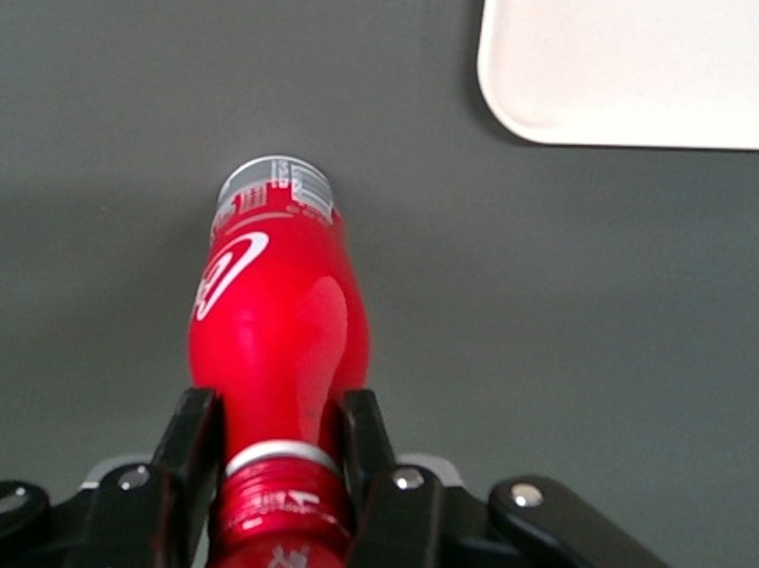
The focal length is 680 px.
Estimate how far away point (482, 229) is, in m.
0.31
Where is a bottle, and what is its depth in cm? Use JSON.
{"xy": [278, 319], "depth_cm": 17.7}
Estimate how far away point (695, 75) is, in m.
0.30
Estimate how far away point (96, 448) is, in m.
0.32
